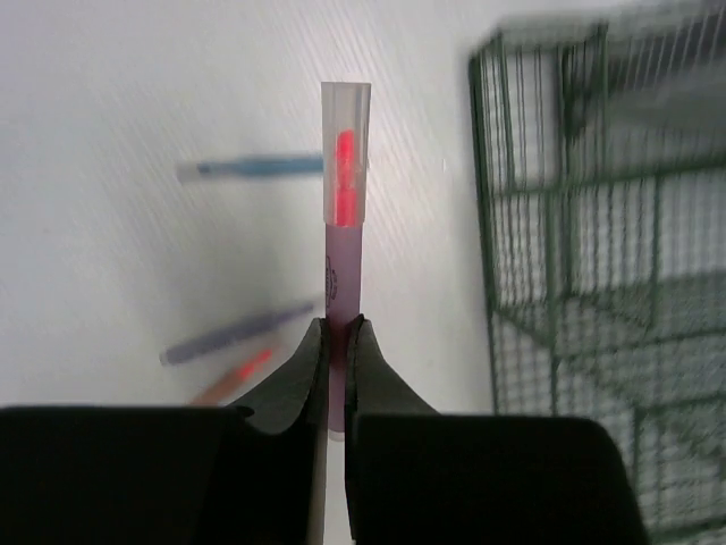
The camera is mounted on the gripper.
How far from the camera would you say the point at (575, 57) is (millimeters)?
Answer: 288
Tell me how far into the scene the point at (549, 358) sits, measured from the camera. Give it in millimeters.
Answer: 331
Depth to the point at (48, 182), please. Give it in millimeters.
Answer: 270
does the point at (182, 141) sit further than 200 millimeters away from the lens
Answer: yes
